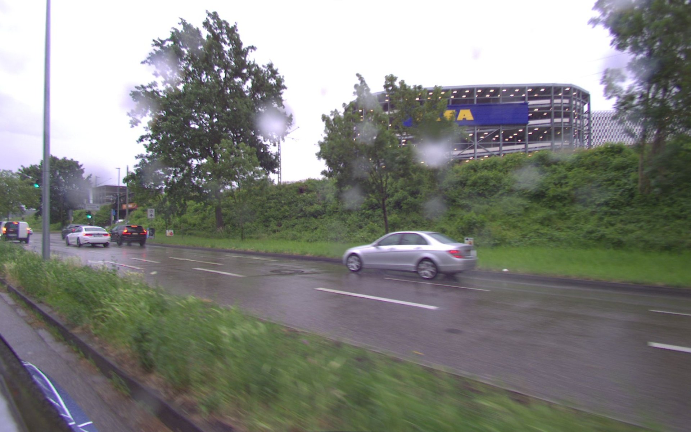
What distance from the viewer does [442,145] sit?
83.6 ft

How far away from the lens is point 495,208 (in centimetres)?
2227

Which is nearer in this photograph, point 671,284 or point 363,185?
point 671,284

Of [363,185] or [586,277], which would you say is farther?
[363,185]

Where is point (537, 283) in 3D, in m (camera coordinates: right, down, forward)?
(5.90, 2.00, 10.73)

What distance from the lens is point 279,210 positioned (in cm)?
3737

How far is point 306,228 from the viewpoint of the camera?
3040cm

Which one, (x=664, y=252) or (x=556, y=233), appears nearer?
(x=664, y=252)

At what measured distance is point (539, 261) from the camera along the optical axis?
1300 centimetres

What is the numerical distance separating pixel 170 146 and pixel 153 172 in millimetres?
6158

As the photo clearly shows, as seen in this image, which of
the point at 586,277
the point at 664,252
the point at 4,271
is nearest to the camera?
the point at 4,271

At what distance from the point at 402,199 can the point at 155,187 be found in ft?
75.9

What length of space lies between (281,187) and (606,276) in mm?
37451

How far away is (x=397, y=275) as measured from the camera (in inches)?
443

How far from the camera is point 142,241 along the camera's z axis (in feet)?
91.4

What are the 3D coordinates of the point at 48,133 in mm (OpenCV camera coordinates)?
(-8025, -2167, 9879)

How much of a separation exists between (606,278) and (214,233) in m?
35.8

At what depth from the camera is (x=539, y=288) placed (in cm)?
1096

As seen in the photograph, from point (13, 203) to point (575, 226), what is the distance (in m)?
95.2

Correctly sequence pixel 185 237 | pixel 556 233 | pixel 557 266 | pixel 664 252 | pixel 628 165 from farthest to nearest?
pixel 185 237
pixel 628 165
pixel 556 233
pixel 664 252
pixel 557 266

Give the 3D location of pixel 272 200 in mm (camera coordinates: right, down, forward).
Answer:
(-7842, -1610, 41412)

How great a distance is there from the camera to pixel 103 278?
25.6 ft

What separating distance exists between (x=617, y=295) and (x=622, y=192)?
12.0 metres
